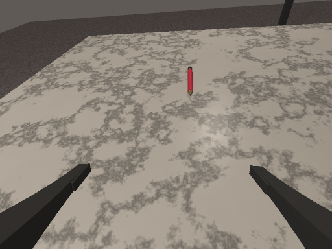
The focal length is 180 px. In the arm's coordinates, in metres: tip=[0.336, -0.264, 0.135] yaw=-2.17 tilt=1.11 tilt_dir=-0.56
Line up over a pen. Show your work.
Pen: pixel (190, 81)
Where the gripper would land if lowered straight down: (176, 219)
Gap right in the picture: about 0.037 m
Gap up in the picture: about 0.269 m
Picture right, in the arm's axes = (cos(yaw), sin(yaw)) = (cos(-2.17), sin(-2.17)) = (-0.564, -0.826)
Picture up, in the arm's axes = (-sin(yaw), cos(yaw)) = (0.826, -0.564)
Move = gap right * picture right + gap up * picture up = 0.037 * (-0.564, -0.826) + 0.269 * (0.826, -0.564) = (0.201, -0.182) m
New position = tip + move = (0.336, -0.264) + (0.201, -0.182) = (0.537, -0.446) m
Distance to move = sqrt(0.201^2 + (-0.182)^2) = 0.271 m
Already lined up (within 0.02 m)? 0.271 >= 0.02, so no
